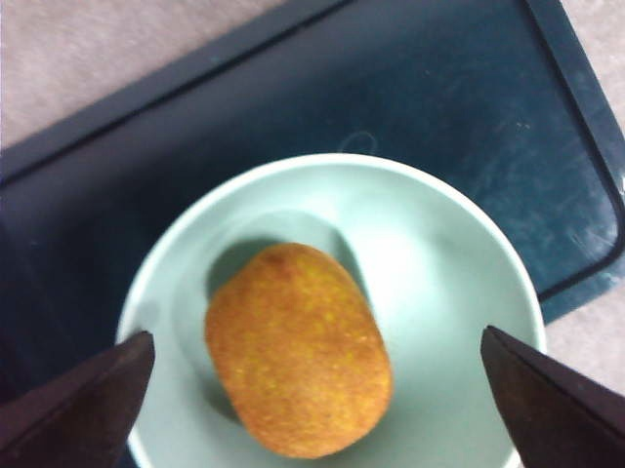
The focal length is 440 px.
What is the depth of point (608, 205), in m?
0.186
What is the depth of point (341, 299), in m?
0.148
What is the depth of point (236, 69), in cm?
18.1
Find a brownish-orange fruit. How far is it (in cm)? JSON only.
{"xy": [298, 350], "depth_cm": 13.9}
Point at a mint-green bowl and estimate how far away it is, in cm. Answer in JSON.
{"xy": [431, 263], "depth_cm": 17.7}
